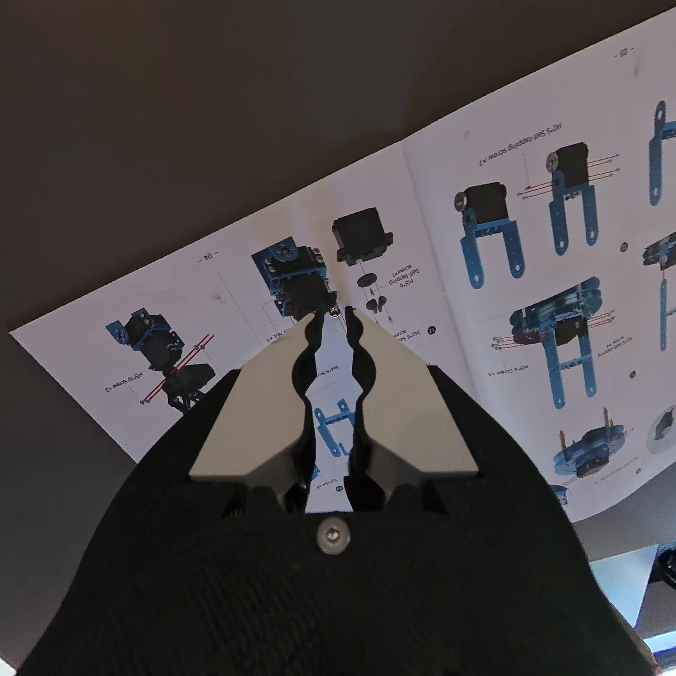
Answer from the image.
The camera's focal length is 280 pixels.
Operator: distance from camera to the open instruction booklet @ (x=457, y=292)?
Robot: 156 mm.
Operator: What's the range from the camera to the surface at (x=280, y=56)?
Robot: 117 mm.
Operator: How far from the camera would you say the surface at (x=185, y=132) is?
Robot: 121 mm.
Operator: Need the closer of the small metal nut @ (x=333, y=312) and the surface at (x=578, y=467) to the camera.
Robot: The small metal nut @ (x=333, y=312).
Operator: Compare the surface at (x=187, y=416) with the surface at (x=239, y=155): which one is closer to the camera?
Robot: The surface at (x=187, y=416).
Operator: Tell me the distance from the viewpoint to the surface at (x=501, y=292).
Robot: 153 mm.
Operator: Depth to the surface at (x=237, y=171), please.
Robot: 129 mm.
